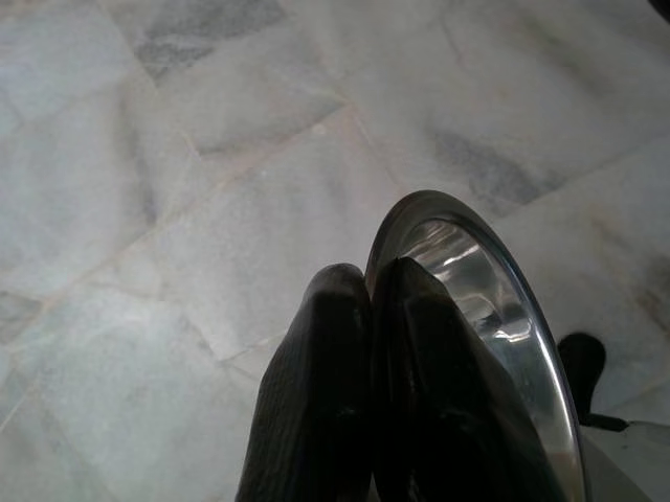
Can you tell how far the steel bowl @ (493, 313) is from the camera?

Close to 17.8 centimetres.

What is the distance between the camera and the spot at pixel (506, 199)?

That's 64.9 centimetres.

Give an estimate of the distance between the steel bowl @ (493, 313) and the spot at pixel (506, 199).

About 51.9 centimetres.

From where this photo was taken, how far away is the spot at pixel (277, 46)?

Looks like 70.5 centimetres.

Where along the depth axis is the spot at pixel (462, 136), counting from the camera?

That's 66.1 centimetres.

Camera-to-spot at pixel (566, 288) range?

The depth is 63.7 centimetres.

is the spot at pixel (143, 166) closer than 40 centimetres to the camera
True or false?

false

